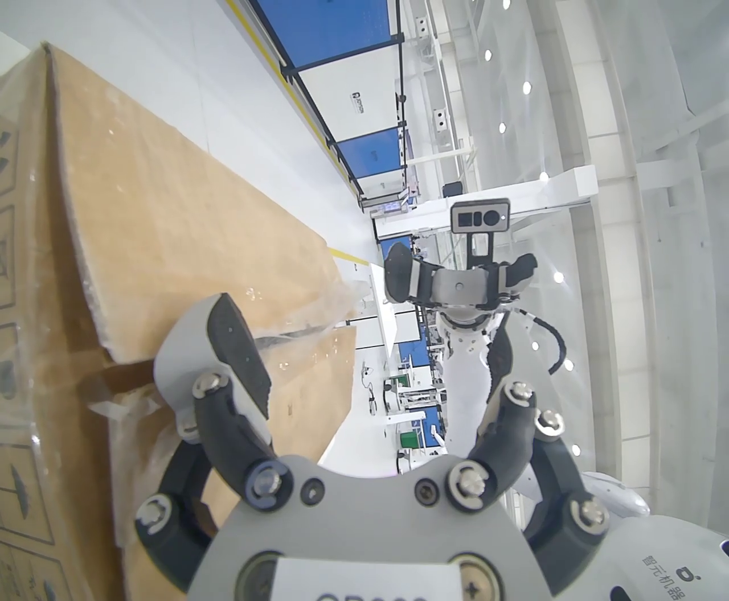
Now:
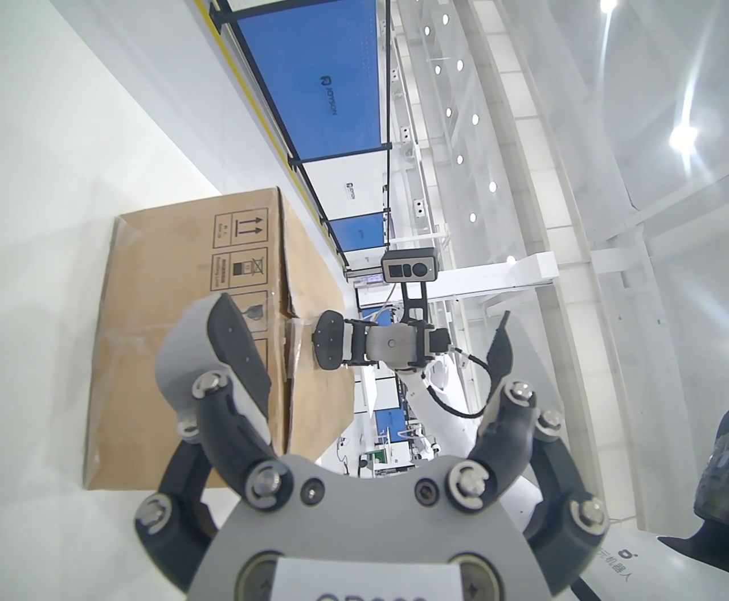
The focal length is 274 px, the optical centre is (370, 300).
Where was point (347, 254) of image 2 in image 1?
[361, 180]
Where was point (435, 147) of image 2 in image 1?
[458, 41]
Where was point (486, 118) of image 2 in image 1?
[520, 1]
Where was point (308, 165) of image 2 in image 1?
[305, 74]
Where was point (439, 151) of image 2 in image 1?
[463, 46]
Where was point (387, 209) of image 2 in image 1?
[402, 123]
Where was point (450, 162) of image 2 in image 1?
[477, 59]
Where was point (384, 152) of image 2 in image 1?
[395, 49]
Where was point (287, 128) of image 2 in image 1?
[273, 27]
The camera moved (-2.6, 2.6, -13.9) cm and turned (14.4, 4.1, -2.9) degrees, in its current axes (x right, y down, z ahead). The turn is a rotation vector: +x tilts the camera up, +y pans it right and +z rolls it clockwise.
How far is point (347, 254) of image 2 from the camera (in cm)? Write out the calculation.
In image 1: (361, 180)
Lens distortion: small
With the camera's turn undone = (361, 180) rotated by (-14.4, -4.1, 2.9) degrees = (347, 254)
Parallax in x = 347 − 347 = 0 px, too small to triangulate
Depth by eye ≈ 493.2 cm
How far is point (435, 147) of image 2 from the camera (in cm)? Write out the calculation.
In image 1: (458, 41)
Lens distortion: too large to triangulate
Depth by eye ≈ 675.1 cm
